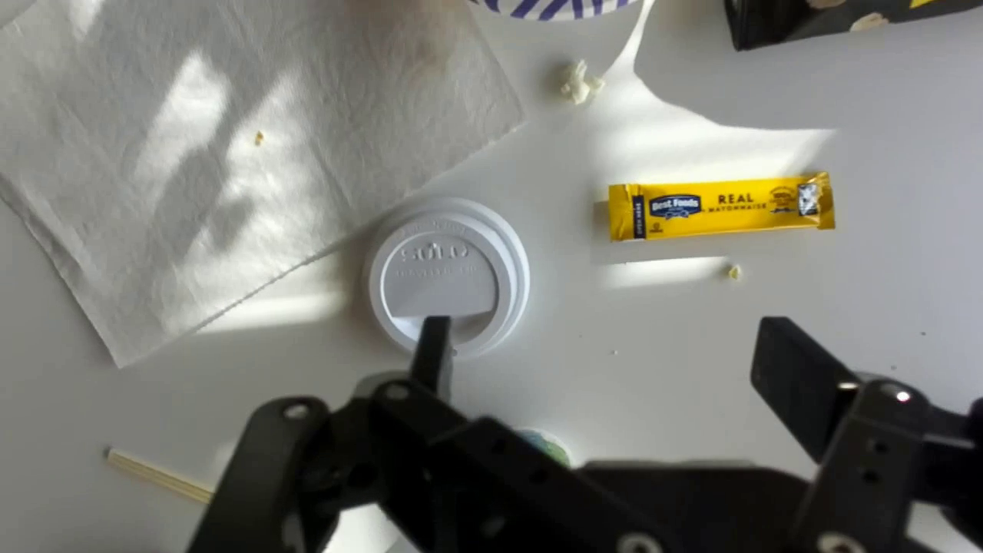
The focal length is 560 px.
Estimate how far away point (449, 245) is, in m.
0.284
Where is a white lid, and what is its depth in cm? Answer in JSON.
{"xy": [448, 262], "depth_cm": 28.6}
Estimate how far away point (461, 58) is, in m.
0.266
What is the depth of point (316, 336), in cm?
32.6
